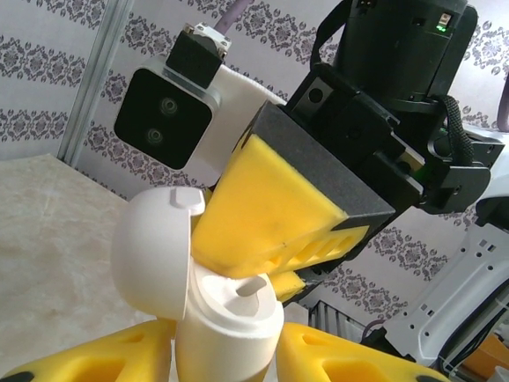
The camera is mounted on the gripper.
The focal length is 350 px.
Q: Given the lid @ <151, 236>, is the charging case @ <230, 319> down or up from it in the picture?
A: down
Q: Relative to the lid, which way is the charging case @ <230, 319> in the photo: right or left?
A: right
